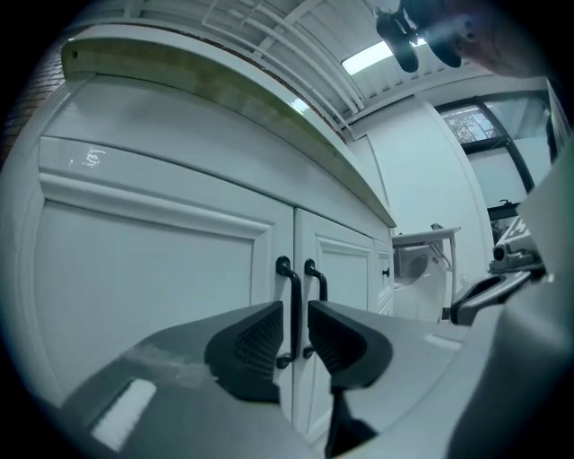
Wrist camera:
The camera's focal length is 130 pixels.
The distance from the camera to point (341, 164) comes out to 203 mm.
Point (360, 303) has a depth from the camera of 254 mm.
As far as I can tell, point (188, 246) is 107 mm from the camera.
Looking at point (174, 303) and point (328, 235), the one further back is point (328, 235).
The distance from the camera to point (270, 185) is 147 mm.
The distance of point (328, 235) from point (341, 164) is about 120 mm.
